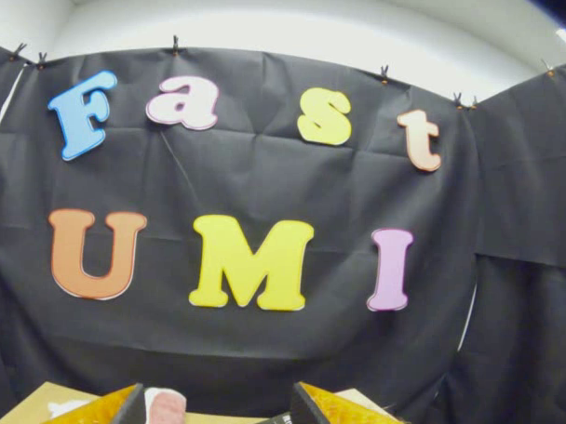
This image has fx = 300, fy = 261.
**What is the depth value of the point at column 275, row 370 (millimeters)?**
Roughly 801 mm from the viewpoint.

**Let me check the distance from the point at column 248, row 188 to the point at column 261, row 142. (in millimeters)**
They're about 193 mm apart.

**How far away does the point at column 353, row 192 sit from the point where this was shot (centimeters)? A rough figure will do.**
Close to 101 cm.

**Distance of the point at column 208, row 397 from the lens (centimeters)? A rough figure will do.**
Somewhere near 74 cm.

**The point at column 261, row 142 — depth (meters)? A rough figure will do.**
Looks like 0.98 m.

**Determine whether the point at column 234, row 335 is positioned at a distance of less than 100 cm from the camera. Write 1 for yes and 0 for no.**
1

